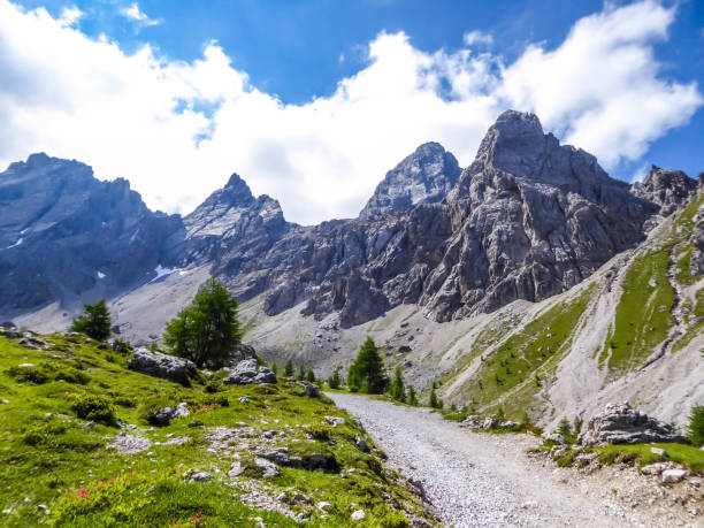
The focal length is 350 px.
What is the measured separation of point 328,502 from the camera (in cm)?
1234

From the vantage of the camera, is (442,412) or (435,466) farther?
(442,412)

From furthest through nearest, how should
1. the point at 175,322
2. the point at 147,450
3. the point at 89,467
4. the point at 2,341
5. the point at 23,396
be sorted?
the point at 175,322, the point at 2,341, the point at 23,396, the point at 147,450, the point at 89,467

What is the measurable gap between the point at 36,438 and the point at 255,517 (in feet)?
30.6

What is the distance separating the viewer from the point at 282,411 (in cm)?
2975

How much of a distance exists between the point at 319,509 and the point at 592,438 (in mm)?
25459

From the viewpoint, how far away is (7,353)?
97.1ft

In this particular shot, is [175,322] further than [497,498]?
Yes

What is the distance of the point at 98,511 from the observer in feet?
29.4

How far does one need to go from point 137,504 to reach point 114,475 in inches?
144

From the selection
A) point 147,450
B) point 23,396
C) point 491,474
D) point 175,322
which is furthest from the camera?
point 175,322

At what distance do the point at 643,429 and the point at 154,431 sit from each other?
3278cm

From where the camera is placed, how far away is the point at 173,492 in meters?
10.1

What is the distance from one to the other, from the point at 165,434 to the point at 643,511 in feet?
82.4

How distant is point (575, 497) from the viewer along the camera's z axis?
67.3ft

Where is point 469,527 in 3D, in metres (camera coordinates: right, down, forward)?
(5.31, 11.86, 15.67)

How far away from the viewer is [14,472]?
10789mm

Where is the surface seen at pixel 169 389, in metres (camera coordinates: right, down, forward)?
(-16.48, 11.33, 31.47)

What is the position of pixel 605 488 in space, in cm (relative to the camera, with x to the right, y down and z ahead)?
(1510, 1336, 2073)

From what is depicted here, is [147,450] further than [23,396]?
No

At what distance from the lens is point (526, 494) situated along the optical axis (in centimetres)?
2061

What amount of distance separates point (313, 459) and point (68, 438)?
391 inches

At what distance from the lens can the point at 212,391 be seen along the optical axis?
123 feet
